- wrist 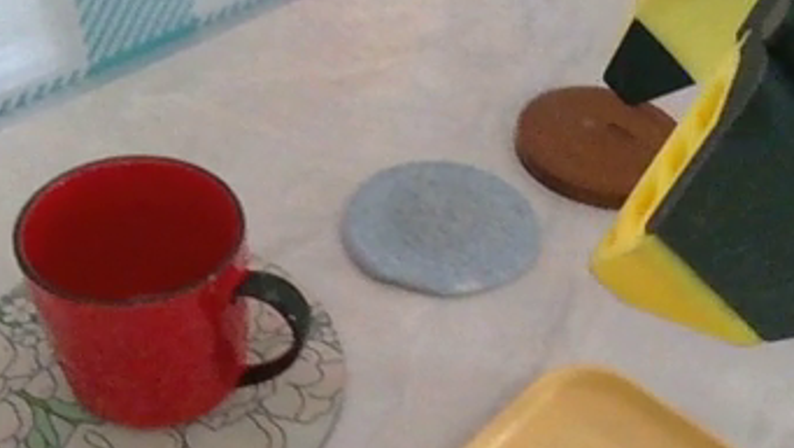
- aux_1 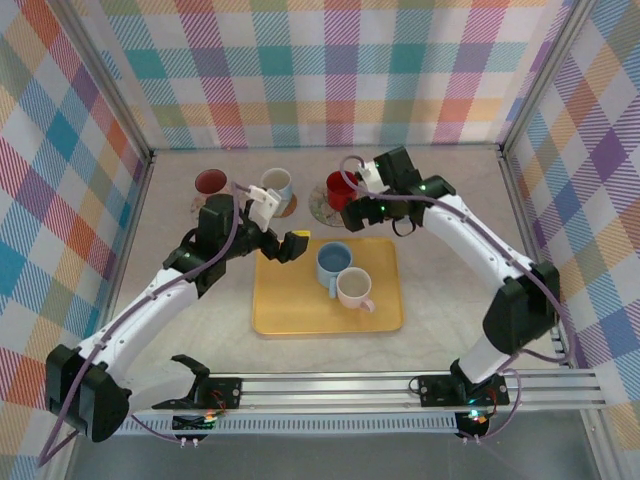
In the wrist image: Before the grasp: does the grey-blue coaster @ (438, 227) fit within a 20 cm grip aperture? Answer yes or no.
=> Yes
